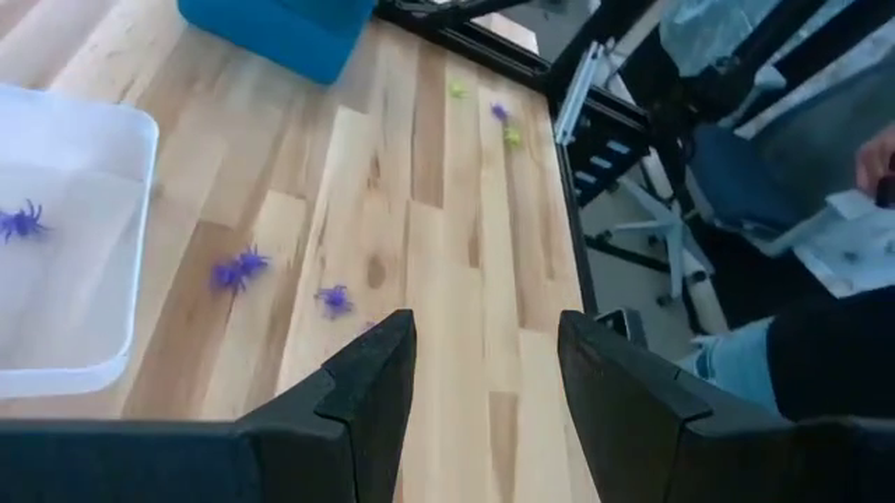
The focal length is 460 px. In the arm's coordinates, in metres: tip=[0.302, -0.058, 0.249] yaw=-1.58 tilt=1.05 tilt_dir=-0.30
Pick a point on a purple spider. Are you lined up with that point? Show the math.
Purple spider: pixel (30, 224)
Going straight down, the gripper lands at: (293, 494)
Error right in the picture ~ -0.207 m
Error up in the picture ~ 0.147 m
Picture right, in the arm's axes = (cos(yaw), sin(yaw)) = (cos(-1.58), sin(-1.58)) = (-0.009, -1.000)
Picture up, in the arm's axes = (-sin(yaw), cos(yaw)) = (1.000, -0.009)
Move = error right * picture right + error up * picture up = -0.207 * (-0.009, -1.000) + 0.147 * (1.000, -0.009) = (0.149, 0.206) m
New position = tip + move = (0.302, -0.058) + (0.149, 0.206) = (0.451, 0.148) m
Distance to move = sqrt(0.149**2 + 0.206**2) = 0.254 m
Lined up (within 0.02 m)? 0.254 >= 0.02, so no
